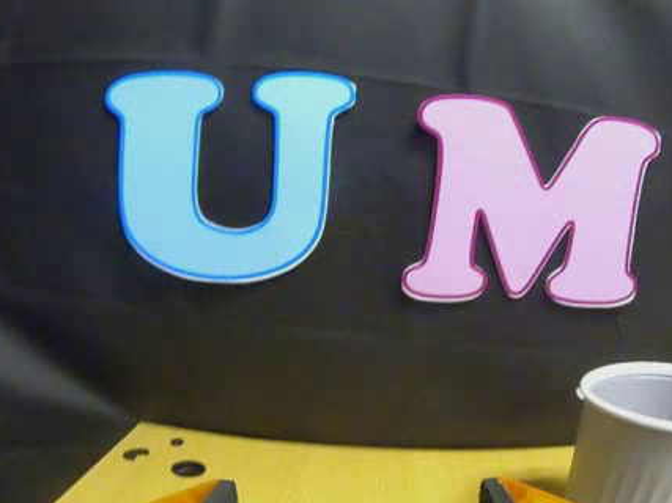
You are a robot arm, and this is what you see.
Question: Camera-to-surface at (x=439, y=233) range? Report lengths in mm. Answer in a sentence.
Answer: Looking through the camera, the surface at (x=439, y=233) is about 596mm away.

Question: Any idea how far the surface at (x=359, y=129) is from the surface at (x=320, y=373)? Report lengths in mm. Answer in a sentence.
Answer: Measured in 3D, the distance from the surface at (x=359, y=129) to the surface at (x=320, y=373) is 355mm.

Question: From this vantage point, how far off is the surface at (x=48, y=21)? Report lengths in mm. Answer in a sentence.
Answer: The camera depth at the surface at (x=48, y=21) is 542mm.

